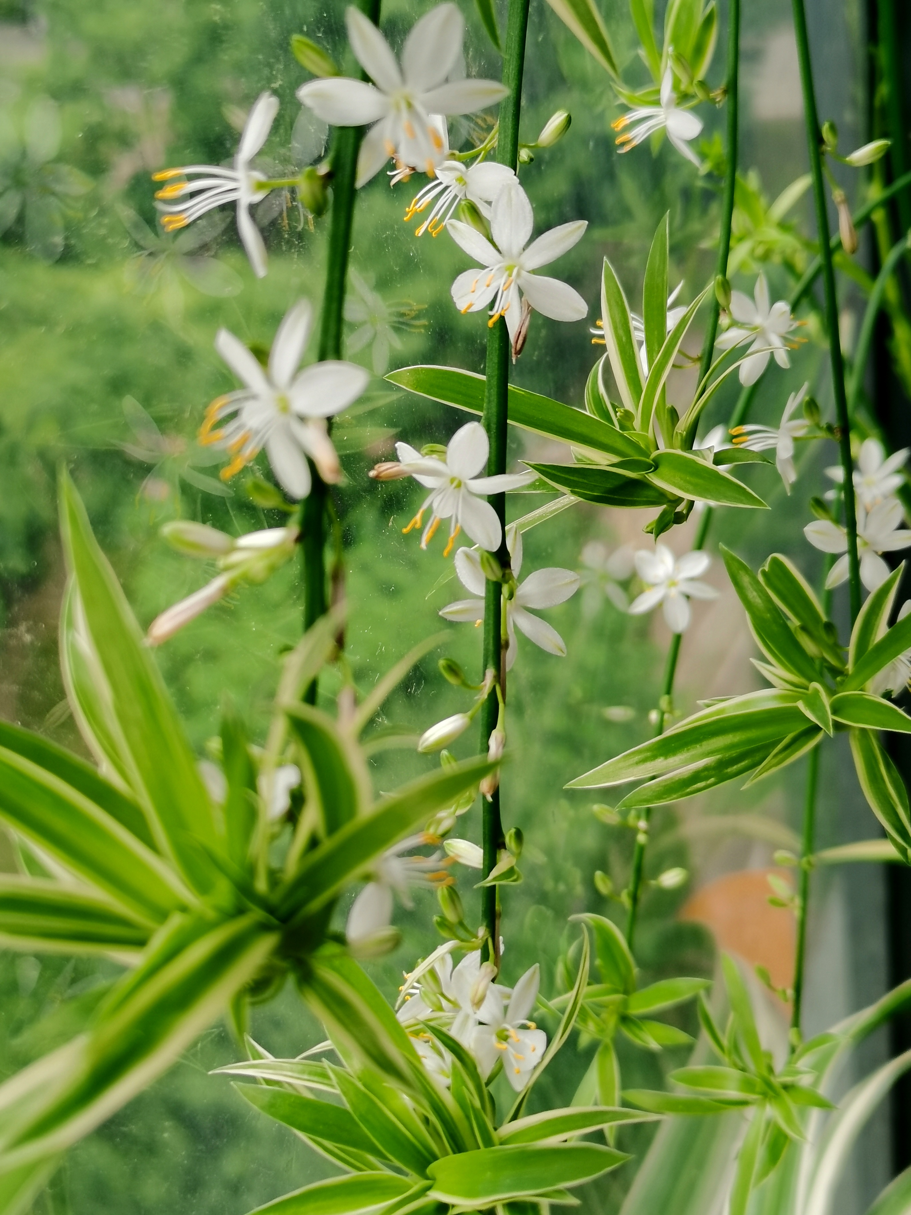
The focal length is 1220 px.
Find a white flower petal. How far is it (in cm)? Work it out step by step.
Position in the image: (344, 101)
Endpoints: (298, 93), (388, 108)
Size in pixels = √((388 - 298)² + (108 - 93)²) = 91 px
Real size ≈ 1.1 cm
Depth = focal length · real size / size in pixels = 1220 · 1.1 / 91 = 14.7 cm
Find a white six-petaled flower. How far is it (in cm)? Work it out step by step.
Position in the image: (282, 405)
Endpoints: (279, 483), (299, 300)
Size in pixels = √((299 - 279)² + (483 - 300)²) = 184 px
Real size ≈ 2.2 cm
Depth = focal length · real size / size in pixels = 1220 · 2.2 / 184 = 14.6 cm
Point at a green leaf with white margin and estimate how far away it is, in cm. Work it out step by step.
Position in the image: (140, 706)
Endpoints: (63, 473), (209, 888)
Size in pixels = √((209 - 63)² + (888 - 473)²) = 440 px
Real size ≈ 5.2 cm
Depth = focal length · real size / size in pixels = 1220 · 5.2 / 440 = 14.4 cm
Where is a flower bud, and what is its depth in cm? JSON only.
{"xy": [197, 538], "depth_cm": 14.7}
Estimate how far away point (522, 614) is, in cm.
20.1
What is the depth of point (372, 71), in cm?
14.9
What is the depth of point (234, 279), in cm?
21.5
